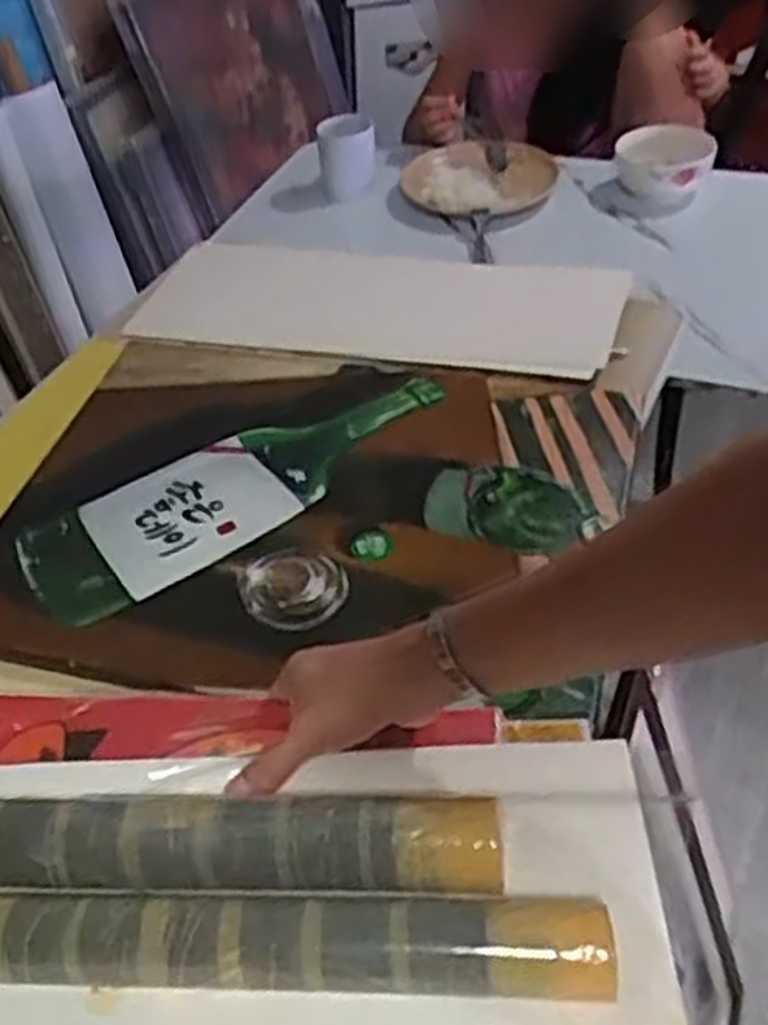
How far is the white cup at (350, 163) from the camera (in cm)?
150.9
